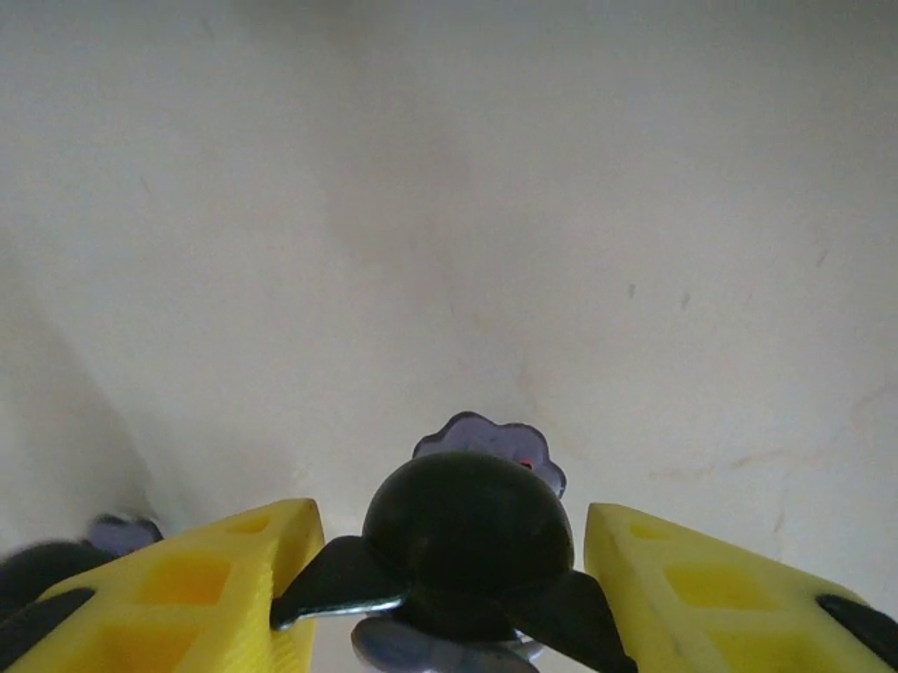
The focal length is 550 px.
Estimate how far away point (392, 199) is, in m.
0.142
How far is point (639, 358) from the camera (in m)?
0.142
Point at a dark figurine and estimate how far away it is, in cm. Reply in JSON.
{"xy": [463, 553], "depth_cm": 8.5}
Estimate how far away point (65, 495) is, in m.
0.165
